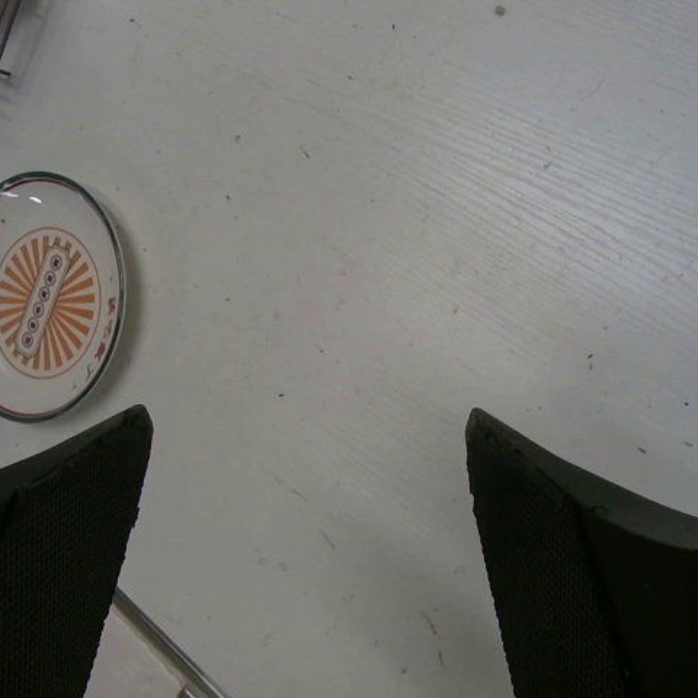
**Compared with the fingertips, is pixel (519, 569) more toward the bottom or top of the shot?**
bottom

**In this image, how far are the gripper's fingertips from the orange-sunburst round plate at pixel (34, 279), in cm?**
42 cm

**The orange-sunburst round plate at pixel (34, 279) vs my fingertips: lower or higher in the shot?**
higher

